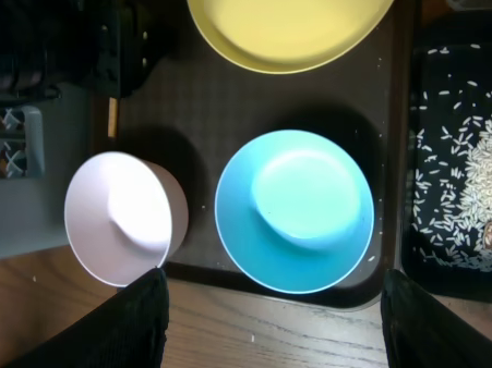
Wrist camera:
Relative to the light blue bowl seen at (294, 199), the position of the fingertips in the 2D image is lower.
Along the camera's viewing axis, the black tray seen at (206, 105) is 0.328 m out.
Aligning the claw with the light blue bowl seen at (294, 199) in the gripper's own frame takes 0.018 m to the right and 0.076 m down.
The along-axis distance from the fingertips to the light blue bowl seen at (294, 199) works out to 0.190 m.
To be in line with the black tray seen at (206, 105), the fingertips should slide 0.061 m to the left.
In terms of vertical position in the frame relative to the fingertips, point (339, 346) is further down.
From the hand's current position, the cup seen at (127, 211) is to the left.
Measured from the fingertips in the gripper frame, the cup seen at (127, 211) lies 0.149 m to the left, 0.118 m down and 0.239 m forward.
